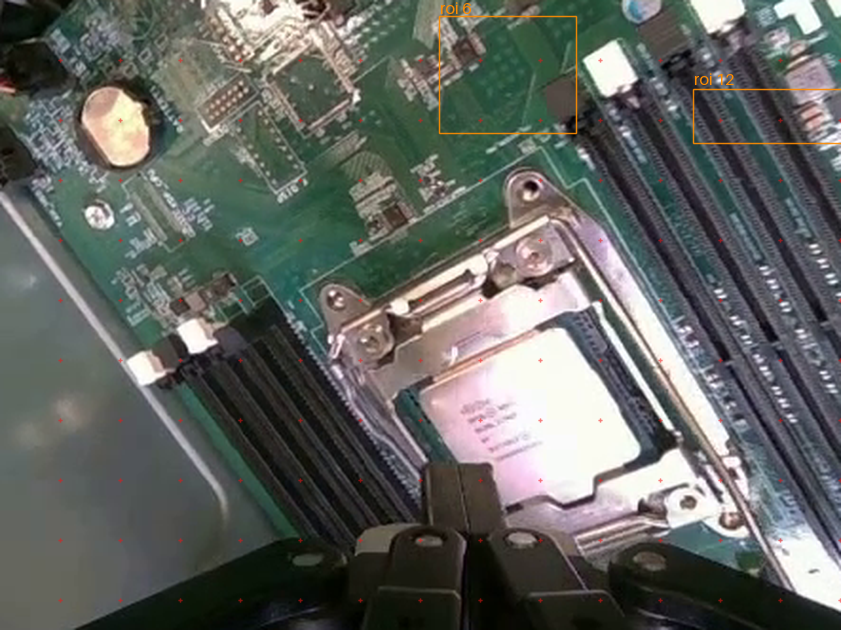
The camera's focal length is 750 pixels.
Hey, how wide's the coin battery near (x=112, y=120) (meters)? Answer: ~0.022 meters.
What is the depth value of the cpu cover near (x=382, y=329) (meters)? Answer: ~0.182 meters.
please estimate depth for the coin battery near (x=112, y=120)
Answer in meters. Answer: ~0.183 meters.
